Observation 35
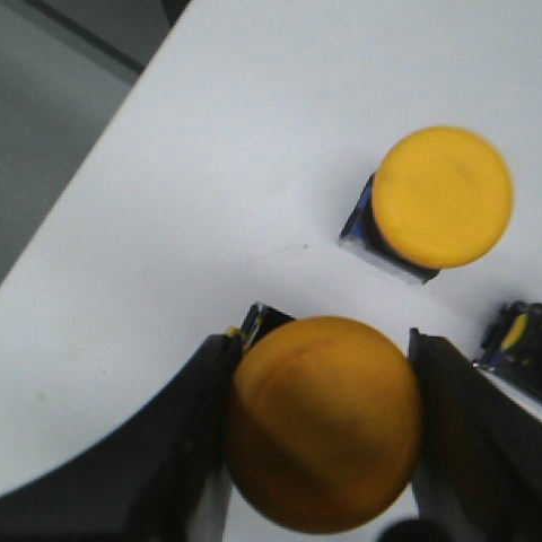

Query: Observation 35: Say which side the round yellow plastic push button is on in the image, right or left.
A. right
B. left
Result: A
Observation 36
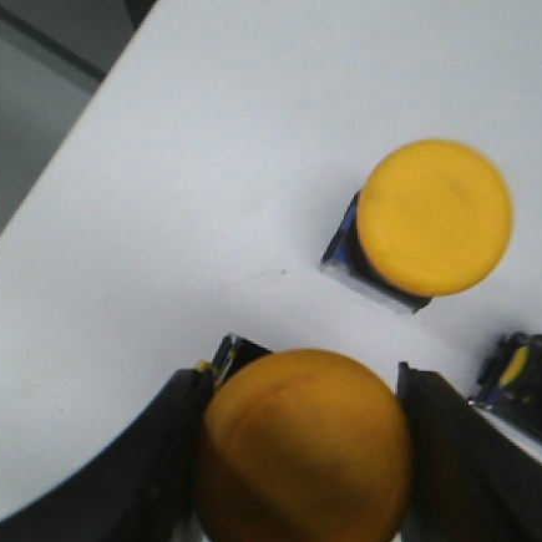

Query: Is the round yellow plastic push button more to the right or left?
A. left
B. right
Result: B
